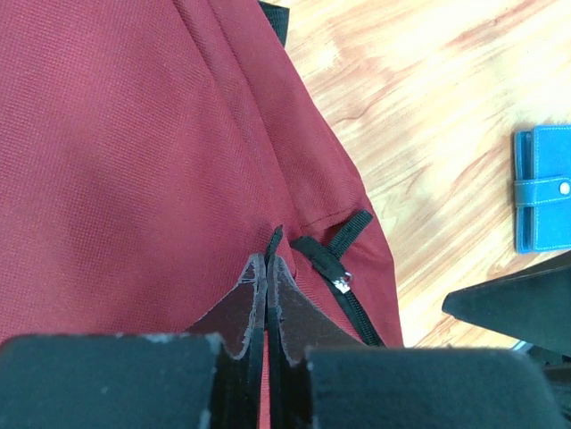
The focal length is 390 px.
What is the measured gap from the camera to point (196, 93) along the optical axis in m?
0.166

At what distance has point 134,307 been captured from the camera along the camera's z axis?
151 millimetres

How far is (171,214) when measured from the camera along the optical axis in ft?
0.519

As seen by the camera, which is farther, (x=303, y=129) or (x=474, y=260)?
(x=474, y=260)

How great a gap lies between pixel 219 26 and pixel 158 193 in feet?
0.270

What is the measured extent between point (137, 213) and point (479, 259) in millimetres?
283

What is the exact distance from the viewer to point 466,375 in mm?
32

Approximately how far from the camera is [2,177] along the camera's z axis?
0.421ft

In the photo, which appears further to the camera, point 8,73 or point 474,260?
point 474,260

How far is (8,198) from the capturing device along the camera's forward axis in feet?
0.424

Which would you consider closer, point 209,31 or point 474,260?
point 209,31

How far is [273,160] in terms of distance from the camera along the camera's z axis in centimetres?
19.4

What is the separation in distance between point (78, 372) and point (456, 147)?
0.322 meters

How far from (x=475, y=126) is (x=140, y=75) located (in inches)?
10.41

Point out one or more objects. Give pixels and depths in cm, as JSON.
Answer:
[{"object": "small blue wallet", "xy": [554, 186], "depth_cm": 32.0}]

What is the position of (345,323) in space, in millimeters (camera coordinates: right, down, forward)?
(34, 61, 217)

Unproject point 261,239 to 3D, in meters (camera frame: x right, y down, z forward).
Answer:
(-0.011, 0.011, 0.179)

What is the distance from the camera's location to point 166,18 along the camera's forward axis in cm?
15.5
